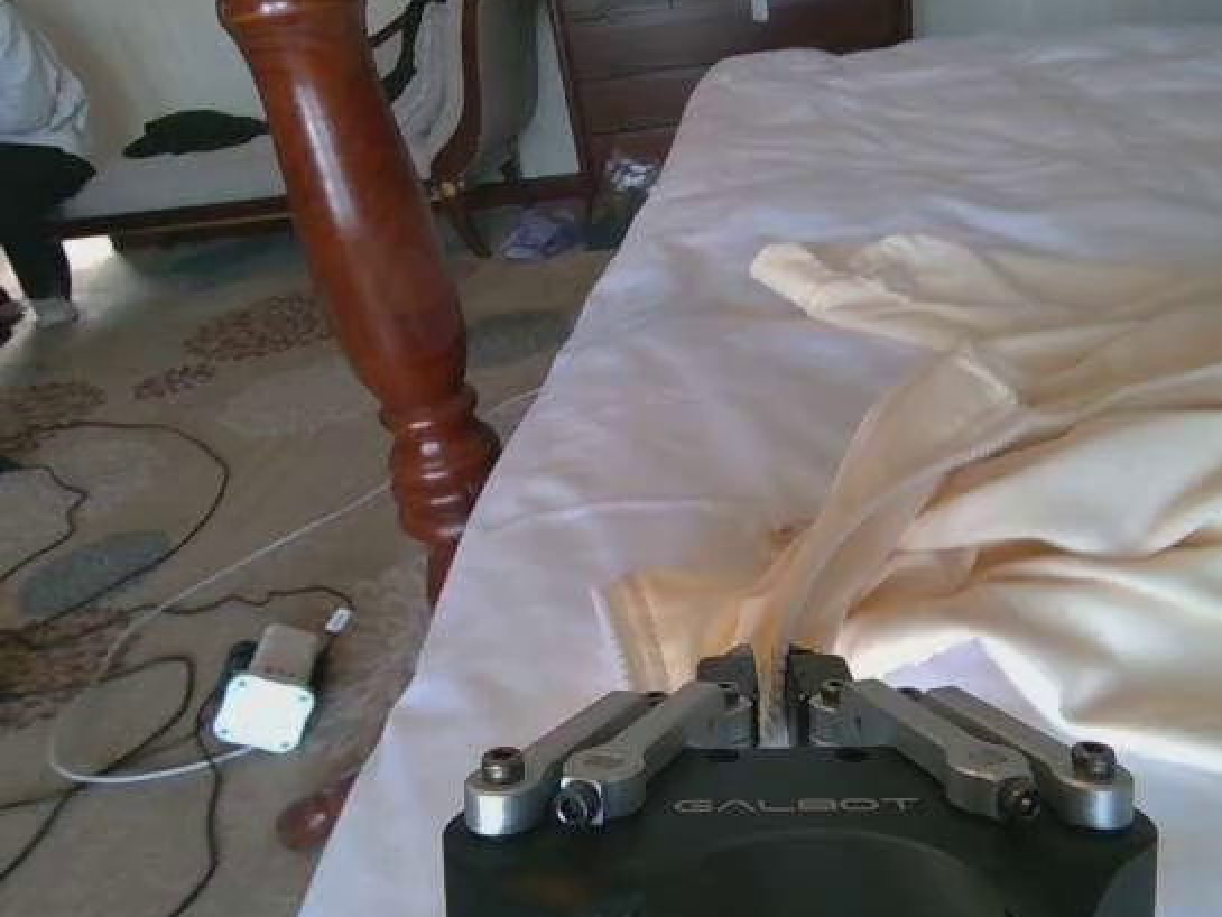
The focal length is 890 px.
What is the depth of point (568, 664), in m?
0.275
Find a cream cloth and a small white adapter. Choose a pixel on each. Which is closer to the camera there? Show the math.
Cream cloth: at (1153, 485), depth ≈ 27.0 cm
Small white adapter: at (265, 705), depth ≈ 109.8 cm
Comparison: 27.0 < 109.8
Closer to the camera: cream cloth
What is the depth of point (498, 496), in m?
0.390
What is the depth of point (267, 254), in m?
3.337
